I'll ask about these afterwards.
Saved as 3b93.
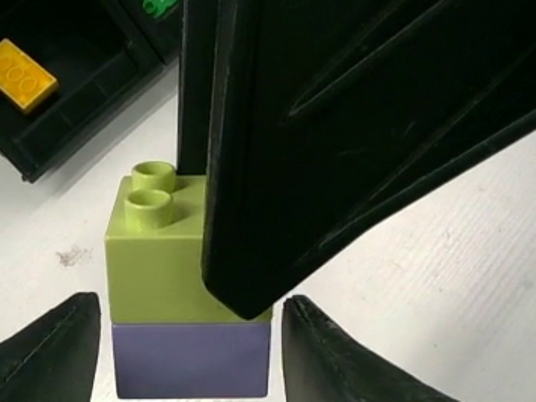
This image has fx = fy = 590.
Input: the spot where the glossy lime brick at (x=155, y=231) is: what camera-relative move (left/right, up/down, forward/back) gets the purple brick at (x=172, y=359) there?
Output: 0.2 cm to the left, then 2.6 cm up, then 1.1 cm back.
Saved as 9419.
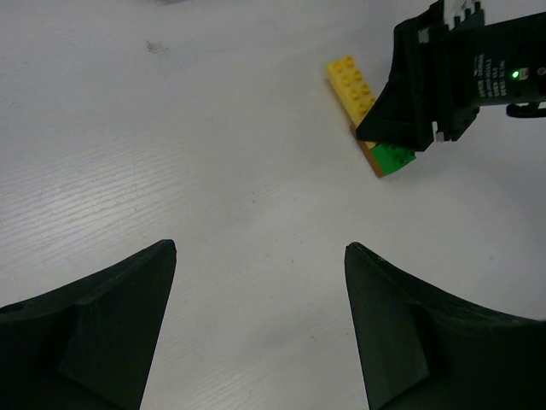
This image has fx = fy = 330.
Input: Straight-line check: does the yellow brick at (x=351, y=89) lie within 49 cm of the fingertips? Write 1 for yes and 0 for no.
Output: 1
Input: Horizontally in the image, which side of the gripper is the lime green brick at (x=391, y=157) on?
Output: Right.
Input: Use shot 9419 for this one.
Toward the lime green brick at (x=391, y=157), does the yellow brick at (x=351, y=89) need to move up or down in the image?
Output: Down.
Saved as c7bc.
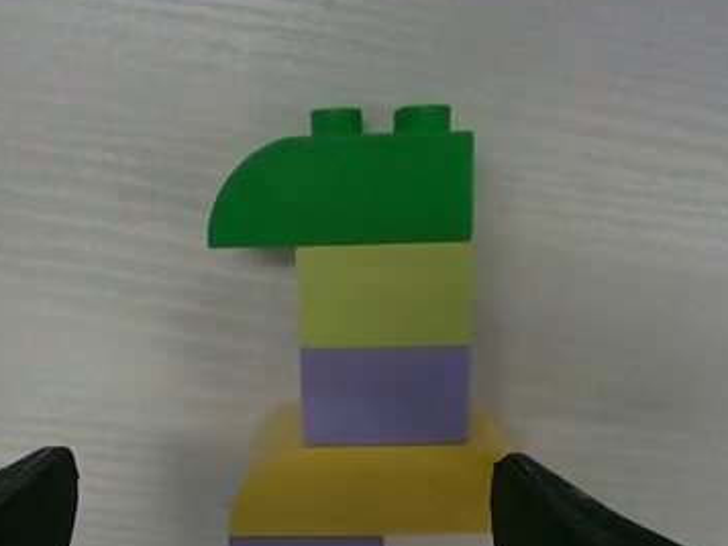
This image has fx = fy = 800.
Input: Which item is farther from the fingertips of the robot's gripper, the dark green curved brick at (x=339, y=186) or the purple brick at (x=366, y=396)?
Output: The dark green curved brick.
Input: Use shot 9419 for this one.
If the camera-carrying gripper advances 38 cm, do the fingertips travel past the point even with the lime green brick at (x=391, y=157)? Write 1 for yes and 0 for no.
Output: 1
